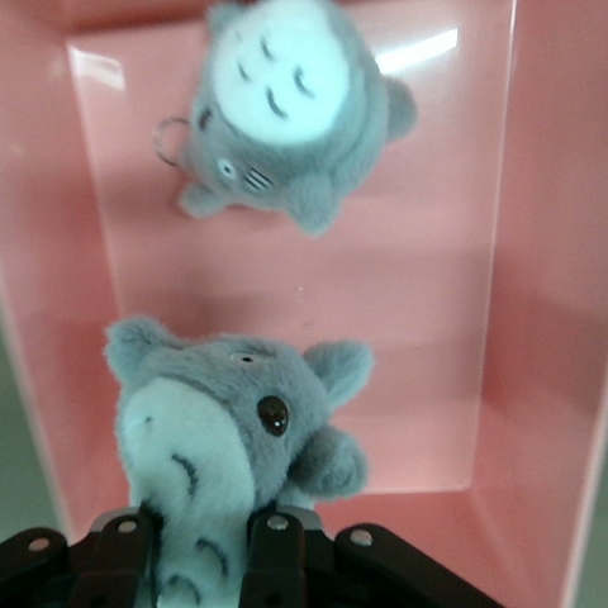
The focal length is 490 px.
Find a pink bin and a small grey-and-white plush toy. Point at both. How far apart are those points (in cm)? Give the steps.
Pink bin: pixel (484, 259), depth ≈ 27.1 cm
Small grey-and-white plush toy: pixel (224, 433), depth ≈ 12.4 cm
Gap across the image ≈ 14.9 cm
Depth gap = 27.1 - 12.4 = 14.7 cm
Straight-line distance = sqrt(gap across the image^2 + depth gap^2) = sqrt(14.9^2 + 14.7^2) = 20.9 cm
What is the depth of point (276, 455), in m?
0.13
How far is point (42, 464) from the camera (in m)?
0.35
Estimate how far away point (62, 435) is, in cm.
23.5
